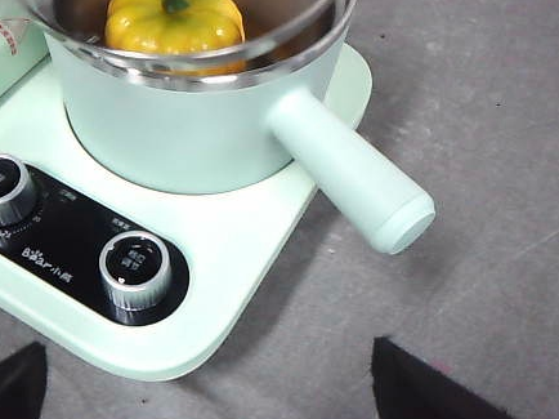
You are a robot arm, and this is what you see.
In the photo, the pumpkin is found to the left of the gripper.
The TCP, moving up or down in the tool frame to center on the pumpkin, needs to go 6 cm up.
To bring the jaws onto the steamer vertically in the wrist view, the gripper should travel 2 cm up.
